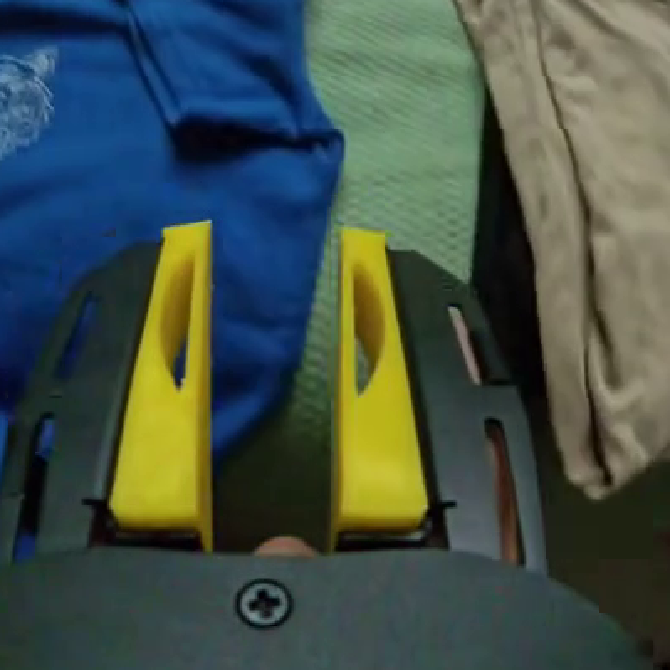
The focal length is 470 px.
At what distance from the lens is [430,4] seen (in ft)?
0.88

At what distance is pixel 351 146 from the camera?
0.813ft

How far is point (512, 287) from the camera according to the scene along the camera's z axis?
8.53 inches

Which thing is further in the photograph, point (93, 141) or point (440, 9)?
point (440, 9)

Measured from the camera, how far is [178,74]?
239 millimetres

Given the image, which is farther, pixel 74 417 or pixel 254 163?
pixel 254 163

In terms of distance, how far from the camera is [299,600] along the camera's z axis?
2.02 inches

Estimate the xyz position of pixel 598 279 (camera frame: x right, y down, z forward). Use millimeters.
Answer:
(118, -21, 193)

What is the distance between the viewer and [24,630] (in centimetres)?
4.3

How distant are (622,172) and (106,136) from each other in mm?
281

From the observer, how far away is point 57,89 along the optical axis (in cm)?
22.9

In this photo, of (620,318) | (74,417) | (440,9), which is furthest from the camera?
(440,9)

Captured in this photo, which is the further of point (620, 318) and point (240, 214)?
point (240, 214)

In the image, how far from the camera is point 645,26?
24.0cm

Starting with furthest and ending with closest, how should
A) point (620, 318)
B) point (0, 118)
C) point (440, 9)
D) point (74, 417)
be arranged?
1. point (440, 9)
2. point (0, 118)
3. point (620, 318)
4. point (74, 417)

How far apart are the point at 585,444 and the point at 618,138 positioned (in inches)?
6.45

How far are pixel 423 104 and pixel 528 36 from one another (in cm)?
8.0

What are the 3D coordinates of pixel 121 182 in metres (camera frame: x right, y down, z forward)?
(-0.111, -0.078, 0.219)

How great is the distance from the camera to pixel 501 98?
237 millimetres

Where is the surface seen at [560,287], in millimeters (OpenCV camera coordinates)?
(102, -18, 200)

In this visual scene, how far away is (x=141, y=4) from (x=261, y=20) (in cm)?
8.5

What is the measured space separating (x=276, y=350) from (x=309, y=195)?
0.257 ft

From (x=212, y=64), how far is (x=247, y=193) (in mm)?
95
